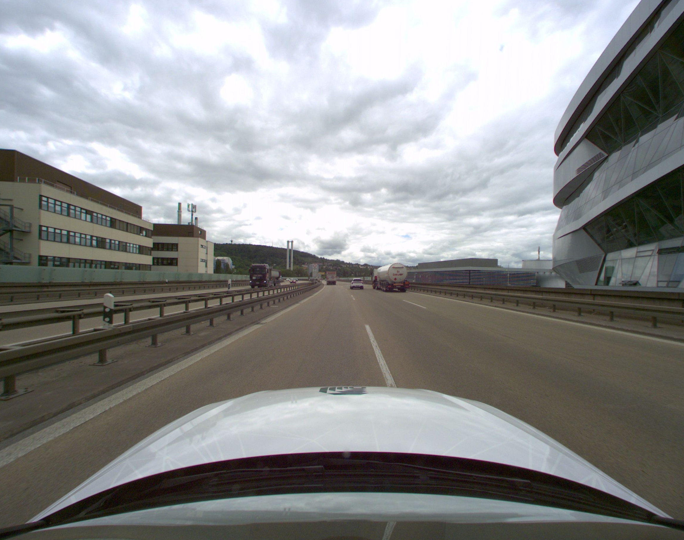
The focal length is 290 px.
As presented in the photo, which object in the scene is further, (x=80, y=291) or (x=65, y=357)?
(x=80, y=291)

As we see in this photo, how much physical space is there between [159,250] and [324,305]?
8014 cm

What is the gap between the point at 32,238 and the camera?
131ft

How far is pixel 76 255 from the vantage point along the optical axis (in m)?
46.4

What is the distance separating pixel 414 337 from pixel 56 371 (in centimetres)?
709

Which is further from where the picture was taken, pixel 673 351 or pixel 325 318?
pixel 325 318

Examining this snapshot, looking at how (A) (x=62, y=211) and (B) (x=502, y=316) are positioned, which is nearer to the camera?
(B) (x=502, y=316)

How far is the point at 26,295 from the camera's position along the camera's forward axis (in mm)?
16293

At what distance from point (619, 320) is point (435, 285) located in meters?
21.9

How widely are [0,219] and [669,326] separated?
65.0m

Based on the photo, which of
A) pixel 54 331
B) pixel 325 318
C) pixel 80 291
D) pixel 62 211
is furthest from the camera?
pixel 62 211

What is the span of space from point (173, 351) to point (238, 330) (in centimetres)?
287

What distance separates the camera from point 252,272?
4280cm

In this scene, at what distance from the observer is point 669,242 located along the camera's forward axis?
31.6 meters

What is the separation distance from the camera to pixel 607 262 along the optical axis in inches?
1643

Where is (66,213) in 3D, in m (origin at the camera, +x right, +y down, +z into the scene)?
(-43.51, -8.86, 44.95)

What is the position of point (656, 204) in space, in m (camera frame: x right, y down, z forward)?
(34.24, -7.07, 31.82)

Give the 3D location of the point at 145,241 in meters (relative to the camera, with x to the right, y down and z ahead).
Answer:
(-46.46, -6.72, 67.45)

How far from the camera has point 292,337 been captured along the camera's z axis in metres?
7.58

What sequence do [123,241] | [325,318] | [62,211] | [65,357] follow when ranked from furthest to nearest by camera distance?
[123,241] > [62,211] > [325,318] > [65,357]

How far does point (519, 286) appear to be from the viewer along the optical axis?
1653cm

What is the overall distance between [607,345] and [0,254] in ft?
206

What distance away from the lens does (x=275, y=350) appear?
20.4 ft
